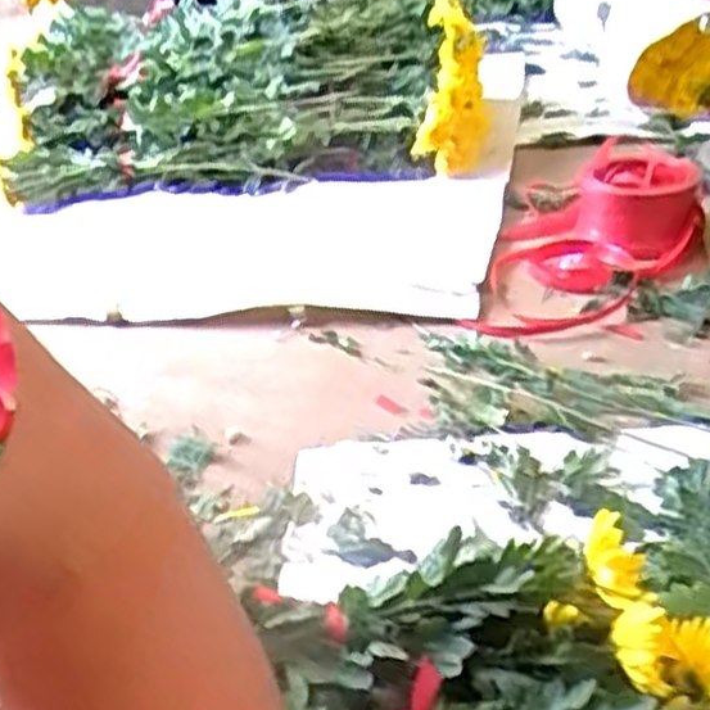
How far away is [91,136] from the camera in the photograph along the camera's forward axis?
1.788 m

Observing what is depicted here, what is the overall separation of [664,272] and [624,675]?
2.409 feet

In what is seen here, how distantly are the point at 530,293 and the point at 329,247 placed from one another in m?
0.400

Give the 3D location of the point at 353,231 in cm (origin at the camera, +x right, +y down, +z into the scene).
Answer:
(-0.1, -19.6, 158.9)

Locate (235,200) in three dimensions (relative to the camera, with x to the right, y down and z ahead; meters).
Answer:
(-0.205, -0.264, 1.731)

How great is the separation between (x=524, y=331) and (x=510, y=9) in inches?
59.66

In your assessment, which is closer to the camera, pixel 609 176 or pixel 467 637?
pixel 467 637

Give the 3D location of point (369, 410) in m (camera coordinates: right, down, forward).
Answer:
(0.016, 0.063, 1.112)

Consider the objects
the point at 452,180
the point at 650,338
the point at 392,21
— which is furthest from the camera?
the point at 392,21

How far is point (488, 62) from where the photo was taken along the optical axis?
2099 millimetres

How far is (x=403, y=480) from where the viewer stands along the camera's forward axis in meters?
0.974

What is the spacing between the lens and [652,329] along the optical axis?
3.890 ft

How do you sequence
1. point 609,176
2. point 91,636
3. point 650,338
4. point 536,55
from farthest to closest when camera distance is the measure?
point 536,55 > point 609,176 > point 650,338 > point 91,636

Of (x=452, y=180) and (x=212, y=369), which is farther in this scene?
(x=452, y=180)

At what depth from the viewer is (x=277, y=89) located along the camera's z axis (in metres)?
1.667

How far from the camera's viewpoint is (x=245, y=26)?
66.73 inches

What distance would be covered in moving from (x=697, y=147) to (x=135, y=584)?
1491 millimetres

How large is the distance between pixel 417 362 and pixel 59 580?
2.957 feet

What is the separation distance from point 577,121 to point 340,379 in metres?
0.876

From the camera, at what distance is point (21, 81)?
5.925 ft

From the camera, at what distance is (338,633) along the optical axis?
698mm

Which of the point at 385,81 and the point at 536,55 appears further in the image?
the point at 536,55

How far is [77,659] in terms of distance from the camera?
0.924 ft
